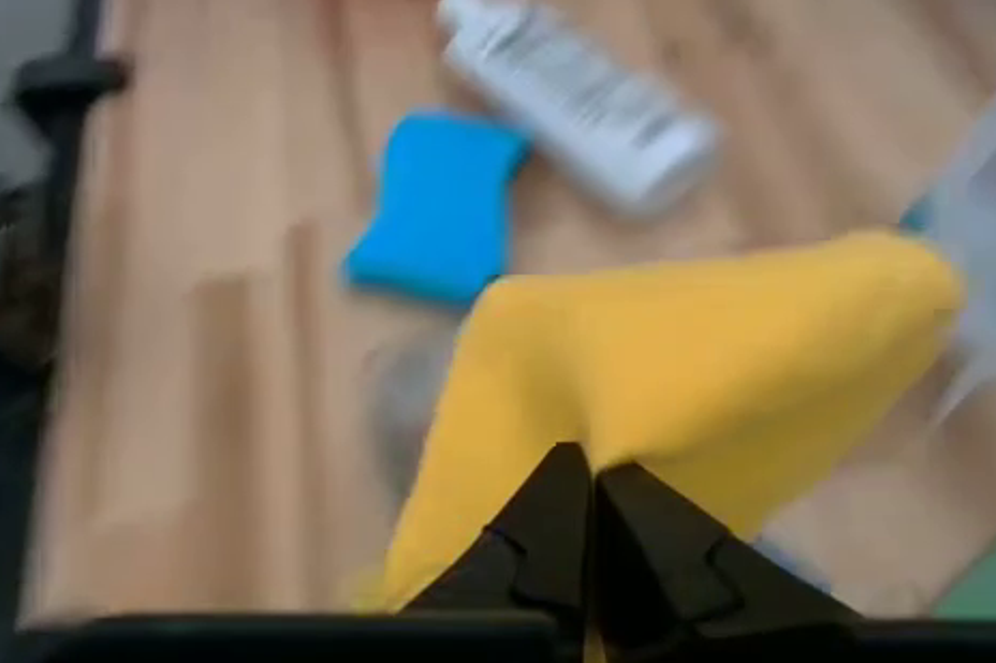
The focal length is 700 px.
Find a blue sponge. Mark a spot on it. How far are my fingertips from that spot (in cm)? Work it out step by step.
Where the fingertips would meet: pixel (589, 474), depth: about 10.9 cm
Blue sponge: pixel (428, 254), depth: about 31.6 cm
Forward = object depth - fingertip depth = 31.6 - 10.9 = 20.7 cm
Right of the fingertips: about -5.3 cm
Down from the fingertips: about -6.5 cm
Total distance = sqrt(forward^2 + right^2 + down^2) = sqrt(20.7^2 + (-5.3)^2 + (-6.5)^2) = 22.3 cm
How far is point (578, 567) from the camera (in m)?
0.067
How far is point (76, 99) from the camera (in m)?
0.378
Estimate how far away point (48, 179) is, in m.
0.351
